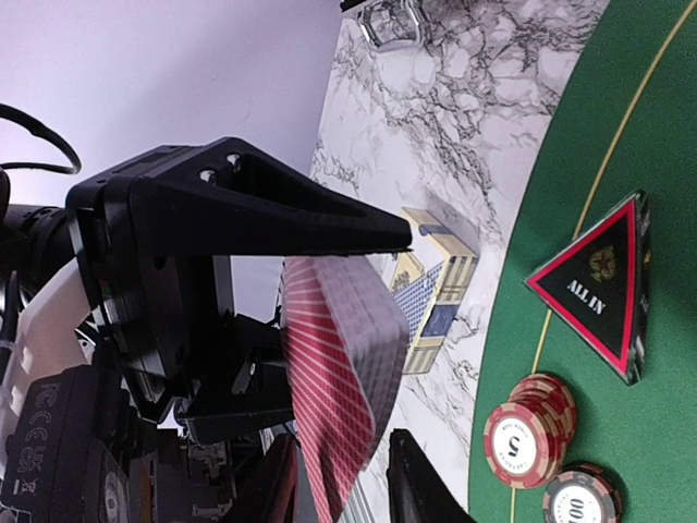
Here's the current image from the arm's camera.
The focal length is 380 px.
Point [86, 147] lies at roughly 45 centimetres from the camera.
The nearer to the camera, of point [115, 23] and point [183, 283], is point [183, 283].
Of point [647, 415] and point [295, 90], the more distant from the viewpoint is point [295, 90].
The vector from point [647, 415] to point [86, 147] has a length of 64 centimetres.
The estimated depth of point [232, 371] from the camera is 15 centimetres.
